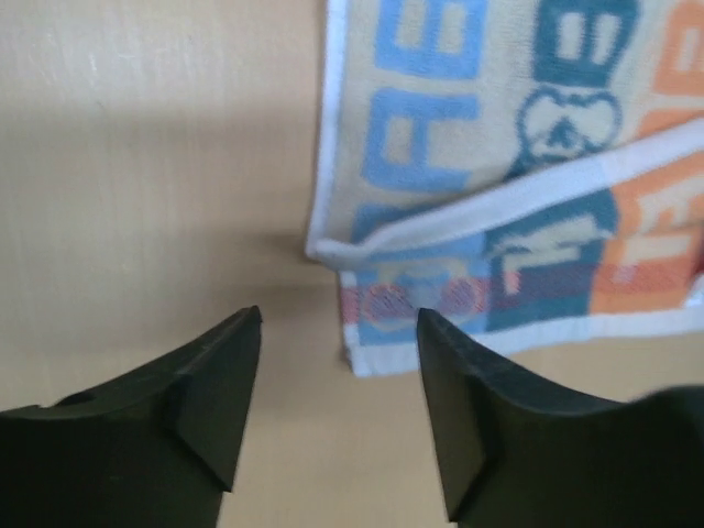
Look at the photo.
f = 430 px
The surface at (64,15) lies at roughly 12.9 centimeters from the camera.
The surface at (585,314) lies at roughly 20.9 centimeters from the camera.
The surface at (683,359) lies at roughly 24.8 centimeters from the camera.
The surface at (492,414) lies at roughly 6.7 centimeters from the camera.
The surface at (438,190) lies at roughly 17.0 centimeters from the camera.
